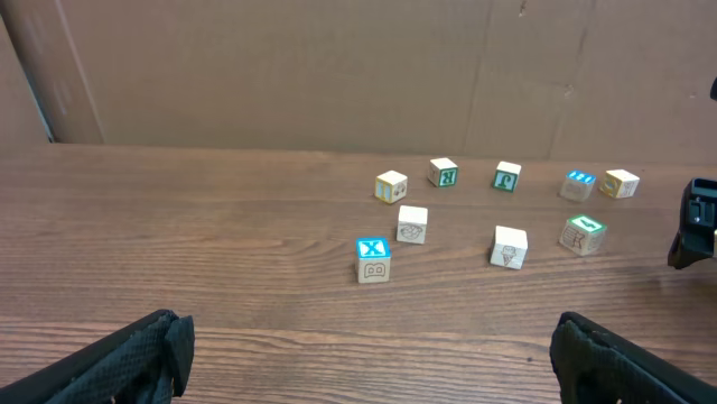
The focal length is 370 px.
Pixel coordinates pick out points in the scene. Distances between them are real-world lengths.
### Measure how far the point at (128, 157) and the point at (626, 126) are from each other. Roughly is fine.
81 cm.

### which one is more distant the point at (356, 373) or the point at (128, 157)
The point at (128, 157).

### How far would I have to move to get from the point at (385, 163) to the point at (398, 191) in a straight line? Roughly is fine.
12 cm.

